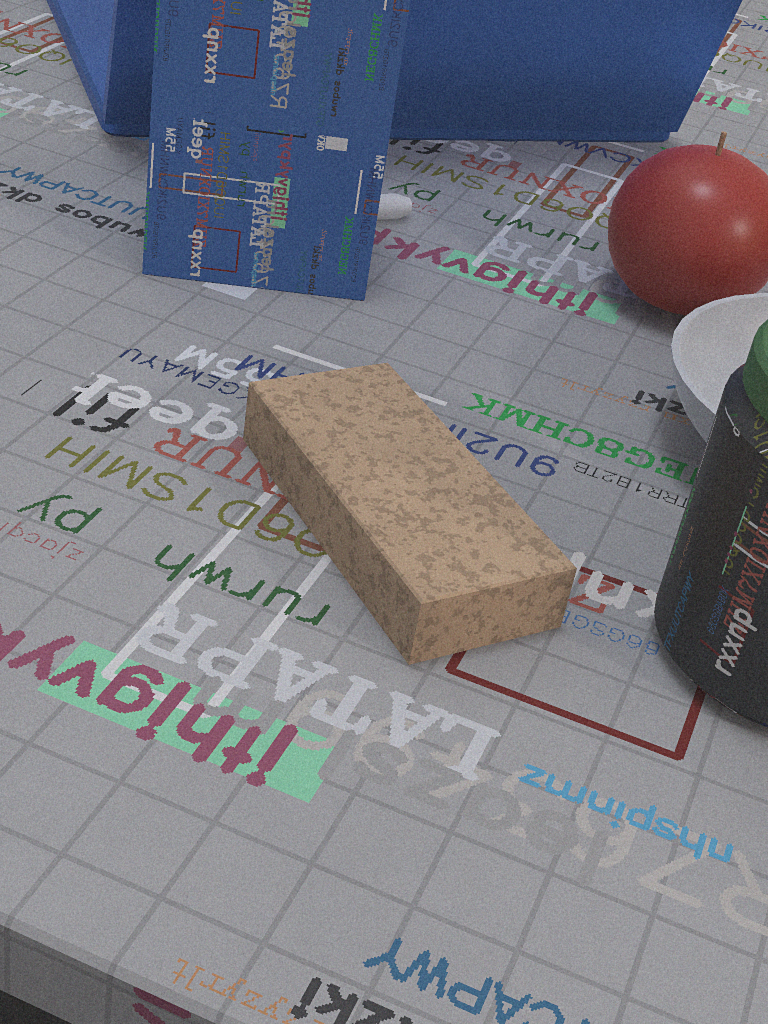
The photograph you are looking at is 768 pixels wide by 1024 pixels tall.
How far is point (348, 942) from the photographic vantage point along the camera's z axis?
0.36 m

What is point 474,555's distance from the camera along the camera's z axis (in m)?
0.46

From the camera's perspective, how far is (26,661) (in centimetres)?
42.9

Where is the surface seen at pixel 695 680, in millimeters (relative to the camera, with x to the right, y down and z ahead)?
(96, 52, 455)

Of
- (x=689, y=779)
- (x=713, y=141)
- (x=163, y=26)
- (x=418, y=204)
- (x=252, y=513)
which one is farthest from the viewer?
(x=713, y=141)

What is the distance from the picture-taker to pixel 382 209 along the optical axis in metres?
0.70

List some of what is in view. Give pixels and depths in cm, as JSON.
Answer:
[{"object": "box", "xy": [406, 511], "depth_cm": 47.2}]

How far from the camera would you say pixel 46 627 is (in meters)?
0.44

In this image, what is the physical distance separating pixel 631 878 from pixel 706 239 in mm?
324

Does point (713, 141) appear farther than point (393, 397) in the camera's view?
Yes

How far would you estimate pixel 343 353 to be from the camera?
1.972 feet

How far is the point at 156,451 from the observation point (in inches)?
20.67

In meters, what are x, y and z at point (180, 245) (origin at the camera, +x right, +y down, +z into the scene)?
(-0.086, -0.113, 0.623)

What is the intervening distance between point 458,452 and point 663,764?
0.434 ft

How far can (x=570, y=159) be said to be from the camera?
81.1 centimetres

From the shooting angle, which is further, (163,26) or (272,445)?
(163,26)

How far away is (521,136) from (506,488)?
0.35 m

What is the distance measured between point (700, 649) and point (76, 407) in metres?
0.24
